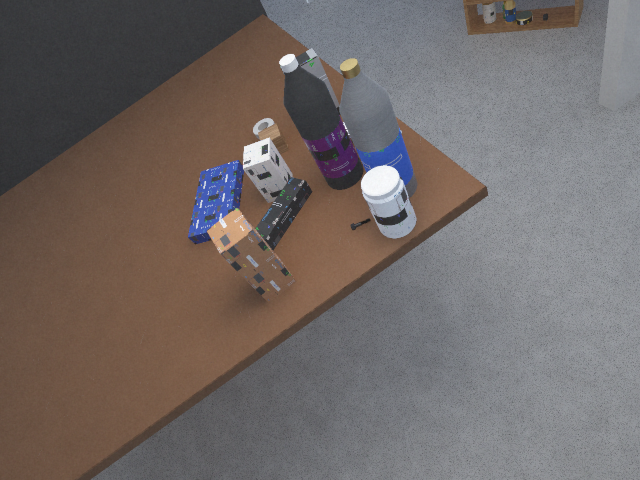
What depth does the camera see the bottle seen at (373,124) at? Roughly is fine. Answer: ~79 cm
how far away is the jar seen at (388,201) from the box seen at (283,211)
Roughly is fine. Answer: ~28 cm
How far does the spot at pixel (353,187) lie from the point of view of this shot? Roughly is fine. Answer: ~103 cm
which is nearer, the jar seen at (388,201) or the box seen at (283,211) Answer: the jar
